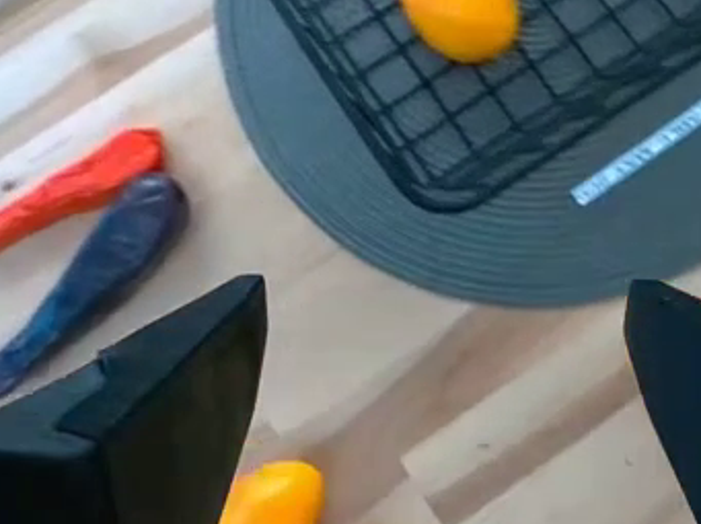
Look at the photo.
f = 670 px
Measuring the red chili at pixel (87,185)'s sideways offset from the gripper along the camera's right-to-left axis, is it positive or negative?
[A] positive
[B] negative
A
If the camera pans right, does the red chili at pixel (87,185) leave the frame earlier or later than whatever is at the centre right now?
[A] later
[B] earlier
B
